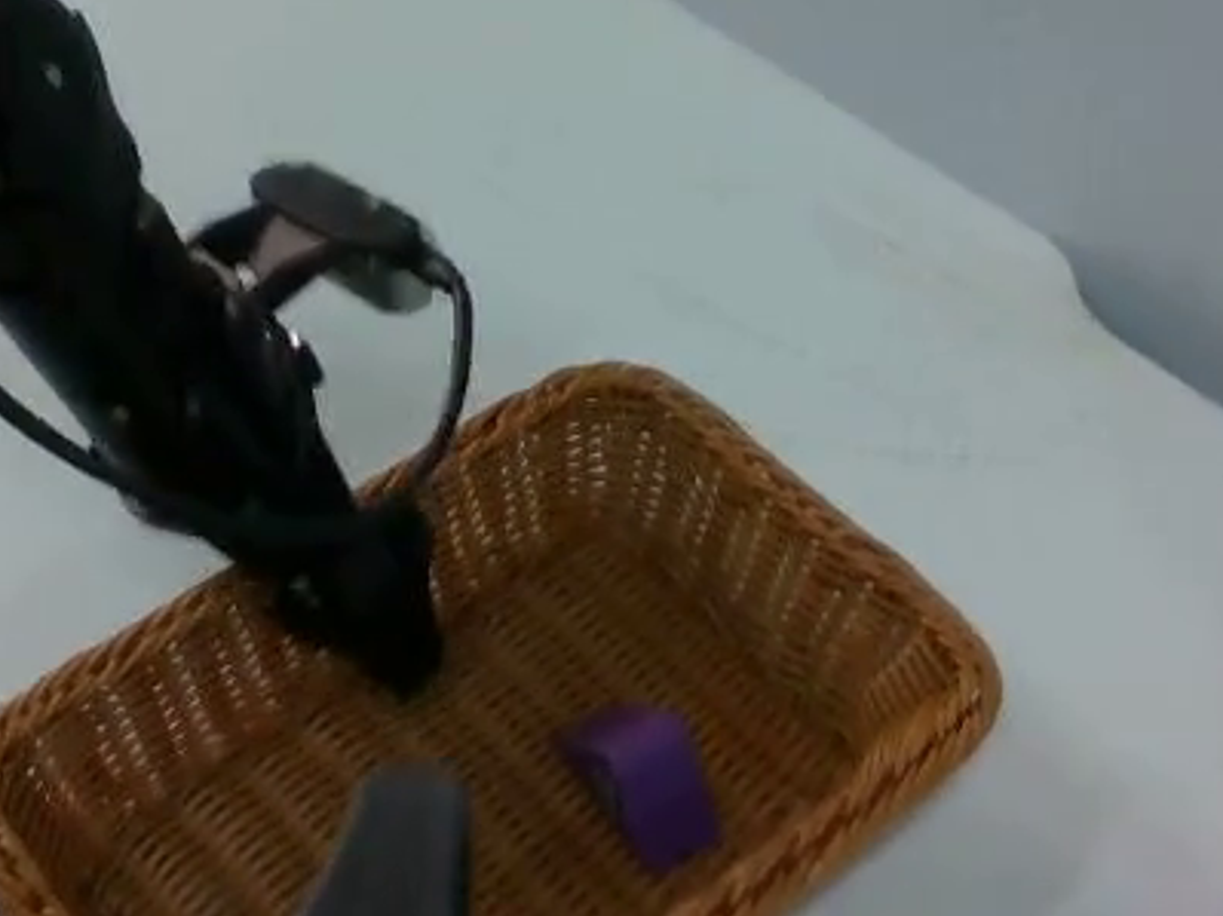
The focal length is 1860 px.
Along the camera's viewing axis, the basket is 61 centimeters out.
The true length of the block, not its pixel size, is 5 centimeters.
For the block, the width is 3 centimeters.
